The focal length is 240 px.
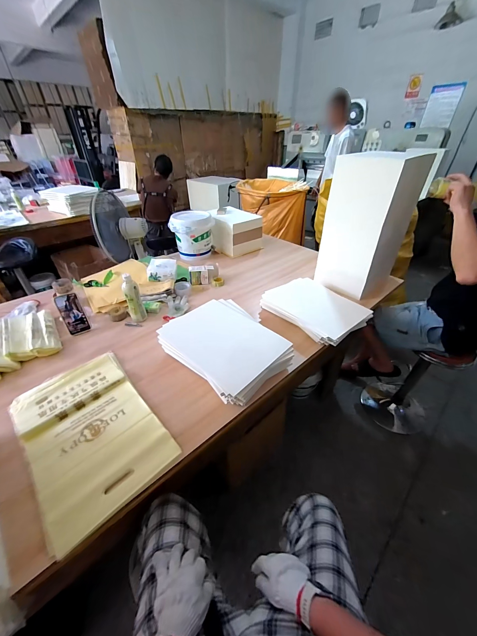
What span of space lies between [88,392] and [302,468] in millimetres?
1191

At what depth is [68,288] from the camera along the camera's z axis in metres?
0.976

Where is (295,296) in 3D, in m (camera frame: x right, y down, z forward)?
(0.252, -0.096, 1.069)

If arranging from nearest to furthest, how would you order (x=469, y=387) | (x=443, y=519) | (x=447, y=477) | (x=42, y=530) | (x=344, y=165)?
1. (x=42, y=530)
2. (x=344, y=165)
3. (x=443, y=519)
4. (x=447, y=477)
5. (x=469, y=387)

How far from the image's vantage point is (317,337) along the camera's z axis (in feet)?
2.965

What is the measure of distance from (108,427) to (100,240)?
1.050 metres

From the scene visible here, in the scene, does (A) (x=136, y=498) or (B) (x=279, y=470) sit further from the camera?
(B) (x=279, y=470)

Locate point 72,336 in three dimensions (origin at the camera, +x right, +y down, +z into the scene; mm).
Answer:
(-659, 75, 963)

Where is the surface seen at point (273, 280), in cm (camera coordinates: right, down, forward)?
(18.6, -20.4, 131.1)

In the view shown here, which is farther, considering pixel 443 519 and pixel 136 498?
pixel 443 519

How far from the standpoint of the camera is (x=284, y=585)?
0.461m

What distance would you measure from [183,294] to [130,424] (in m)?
0.664

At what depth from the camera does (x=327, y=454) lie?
1.363 m

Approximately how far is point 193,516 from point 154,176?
2531 mm

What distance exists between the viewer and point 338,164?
994mm

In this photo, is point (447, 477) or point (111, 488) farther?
point (447, 477)

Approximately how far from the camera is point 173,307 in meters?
1.106

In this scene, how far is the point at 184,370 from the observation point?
0.833 meters

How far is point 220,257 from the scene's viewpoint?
1571 mm

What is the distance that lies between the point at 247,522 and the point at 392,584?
61.4cm

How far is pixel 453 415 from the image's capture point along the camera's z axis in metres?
1.521

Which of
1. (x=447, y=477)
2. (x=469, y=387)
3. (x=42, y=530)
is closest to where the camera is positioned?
(x=42, y=530)

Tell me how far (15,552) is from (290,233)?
8.309 feet
